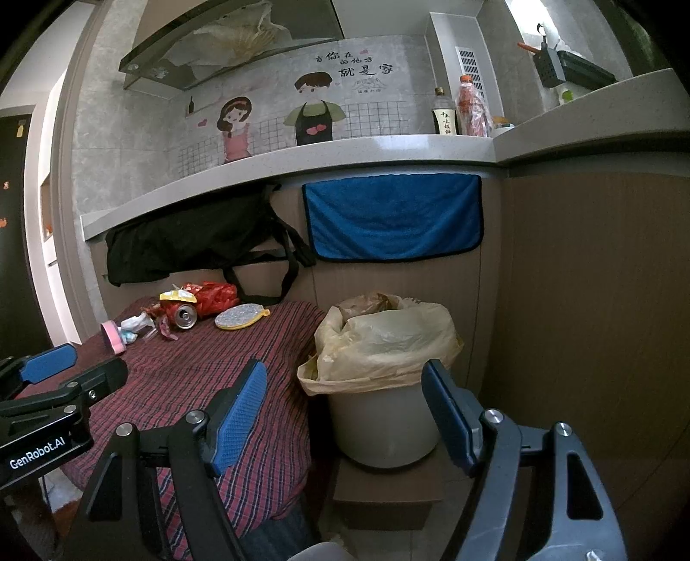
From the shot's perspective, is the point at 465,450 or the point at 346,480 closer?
the point at 465,450

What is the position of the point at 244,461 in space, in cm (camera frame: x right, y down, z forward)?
(-11.6, 19.9, 25.0)

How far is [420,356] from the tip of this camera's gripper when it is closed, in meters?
0.248

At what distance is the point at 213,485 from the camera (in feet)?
0.155

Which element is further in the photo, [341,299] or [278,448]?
[341,299]

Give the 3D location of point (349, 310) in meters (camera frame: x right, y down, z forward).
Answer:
(0.011, 0.035, 0.505)

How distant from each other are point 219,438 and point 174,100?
1.692 m

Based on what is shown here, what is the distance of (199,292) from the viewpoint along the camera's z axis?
0.526m

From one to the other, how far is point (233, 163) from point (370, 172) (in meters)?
0.295

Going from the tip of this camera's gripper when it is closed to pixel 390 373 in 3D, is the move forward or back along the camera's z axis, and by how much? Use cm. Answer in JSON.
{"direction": "forward", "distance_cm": 21.3}

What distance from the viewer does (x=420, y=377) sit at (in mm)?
341

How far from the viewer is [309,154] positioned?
0.468m

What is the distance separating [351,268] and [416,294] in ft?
0.496

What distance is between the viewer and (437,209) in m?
0.480

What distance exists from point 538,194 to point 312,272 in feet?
1.547

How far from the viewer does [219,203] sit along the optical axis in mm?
545

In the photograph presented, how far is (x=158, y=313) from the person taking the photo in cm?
47.8

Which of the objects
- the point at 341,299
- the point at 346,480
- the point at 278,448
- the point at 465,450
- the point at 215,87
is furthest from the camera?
the point at 215,87

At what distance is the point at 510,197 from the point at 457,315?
0.283m

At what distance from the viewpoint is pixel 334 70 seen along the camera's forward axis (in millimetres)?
858

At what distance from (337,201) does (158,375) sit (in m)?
0.458

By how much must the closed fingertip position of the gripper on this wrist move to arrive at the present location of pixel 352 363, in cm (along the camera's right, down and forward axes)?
(1.1, 6.1, 22.9)

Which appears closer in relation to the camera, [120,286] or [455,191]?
[455,191]

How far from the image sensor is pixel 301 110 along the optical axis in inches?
37.25

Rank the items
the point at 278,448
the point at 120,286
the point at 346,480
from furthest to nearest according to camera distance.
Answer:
the point at 120,286 > the point at 346,480 > the point at 278,448

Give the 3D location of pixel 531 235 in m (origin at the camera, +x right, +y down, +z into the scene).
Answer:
(0.319, -0.096, 0.361)

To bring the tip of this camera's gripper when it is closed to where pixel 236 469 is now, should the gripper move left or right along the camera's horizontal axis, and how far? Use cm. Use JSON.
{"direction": "left", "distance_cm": 12.2}
